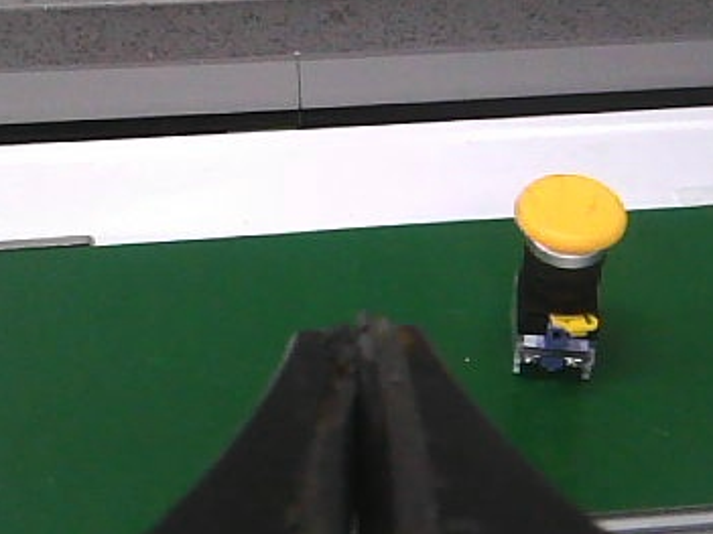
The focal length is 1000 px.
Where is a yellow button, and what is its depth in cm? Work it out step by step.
Position in the image: (567, 212)
Endpoints: (516, 215), (626, 215)
Size in the image = 626 - 516 = 110 px
Real size ~ 3.9 cm
Distance = focal length * real size / size in the image = 1000 * 3.9 / 110 = 35.5 cm
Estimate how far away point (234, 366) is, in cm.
39.2
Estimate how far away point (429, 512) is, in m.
0.072
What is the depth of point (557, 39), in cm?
59.2
